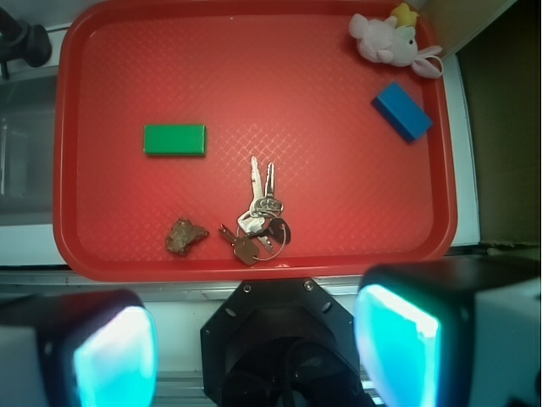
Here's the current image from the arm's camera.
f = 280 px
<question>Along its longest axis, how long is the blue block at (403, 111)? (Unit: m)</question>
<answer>0.063 meters, roughly.</answer>
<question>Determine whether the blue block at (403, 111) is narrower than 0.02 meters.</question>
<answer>no</answer>
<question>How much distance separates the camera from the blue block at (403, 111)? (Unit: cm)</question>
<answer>About 28.3 centimeters.</answer>
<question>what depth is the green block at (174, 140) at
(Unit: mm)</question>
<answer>The green block at (174, 140) sits about 275 millimeters away.</answer>
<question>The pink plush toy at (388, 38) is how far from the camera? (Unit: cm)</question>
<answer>Estimated at 26.5 centimeters.</answer>
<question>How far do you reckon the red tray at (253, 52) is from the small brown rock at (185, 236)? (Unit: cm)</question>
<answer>That's roughly 20.7 centimeters.</answer>
